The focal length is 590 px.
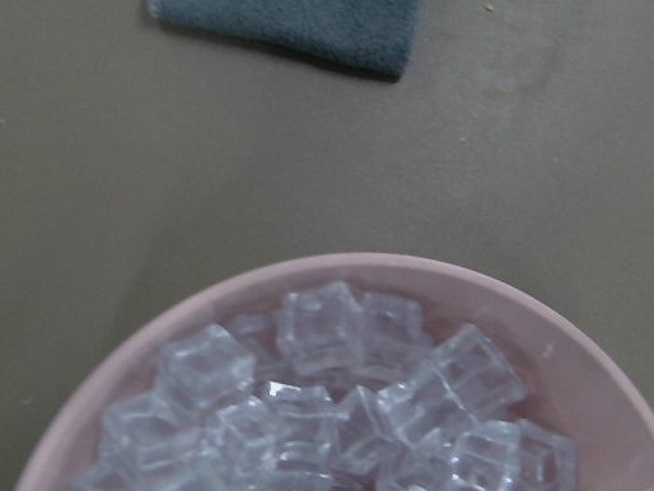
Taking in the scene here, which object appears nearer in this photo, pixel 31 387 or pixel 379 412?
pixel 379 412

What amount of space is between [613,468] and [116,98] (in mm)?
260

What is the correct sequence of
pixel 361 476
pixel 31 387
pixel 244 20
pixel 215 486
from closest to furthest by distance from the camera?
pixel 215 486
pixel 361 476
pixel 31 387
pixel 244 20

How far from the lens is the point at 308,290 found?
20.5cm

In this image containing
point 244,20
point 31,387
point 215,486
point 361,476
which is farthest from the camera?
point 244,20

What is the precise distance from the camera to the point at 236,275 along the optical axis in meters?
0.263

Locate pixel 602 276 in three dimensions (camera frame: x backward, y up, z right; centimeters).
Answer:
(-28.5, -1.5, 13.2)

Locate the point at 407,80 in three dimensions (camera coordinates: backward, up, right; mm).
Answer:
(-285, 79, 39)

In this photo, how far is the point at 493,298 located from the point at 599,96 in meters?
0.143

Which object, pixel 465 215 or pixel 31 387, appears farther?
pixel 465 215

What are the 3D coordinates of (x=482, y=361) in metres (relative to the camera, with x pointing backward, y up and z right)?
(-0.224, -0.044, 0.059)

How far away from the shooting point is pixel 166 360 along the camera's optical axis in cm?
18.8

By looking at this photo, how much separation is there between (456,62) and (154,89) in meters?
0.144

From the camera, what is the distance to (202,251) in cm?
26.3

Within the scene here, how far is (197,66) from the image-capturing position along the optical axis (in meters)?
0.274

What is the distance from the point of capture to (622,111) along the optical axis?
11.70 inches

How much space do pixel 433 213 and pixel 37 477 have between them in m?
0.192

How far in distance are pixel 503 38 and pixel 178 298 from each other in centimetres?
20.0

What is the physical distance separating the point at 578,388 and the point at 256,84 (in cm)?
19.0

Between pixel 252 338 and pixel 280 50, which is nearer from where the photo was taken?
pixel 252 338

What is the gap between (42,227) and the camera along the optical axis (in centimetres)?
25.6

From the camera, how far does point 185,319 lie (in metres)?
0.188

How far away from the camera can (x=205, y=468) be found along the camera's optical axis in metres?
0.188
